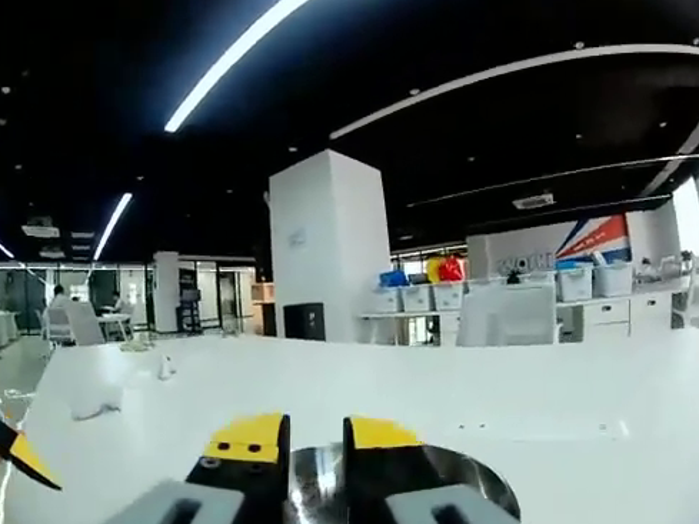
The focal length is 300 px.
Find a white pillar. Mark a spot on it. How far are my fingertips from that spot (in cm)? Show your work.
Where the fingertips would meet: at (340, 393), depth: about 12.8 cm
White pillar: at (328, 219), depth: about 314.4 cm
Forward = object depth - fingertip depth = 314.4 - 12.8 = 301.6 cm
Right of the fingertips: about 11.7 cm
Down from the fingertips: about -60.3 cm
Total distance = sqrt(forward^2 + right^2 + down^2) = sqrt(301.6^2 + 11.7^2 + (-60.3)^2) = 307.8 cm
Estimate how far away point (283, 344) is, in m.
1.369
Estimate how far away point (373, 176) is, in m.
3.759
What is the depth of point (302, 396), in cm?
64.0
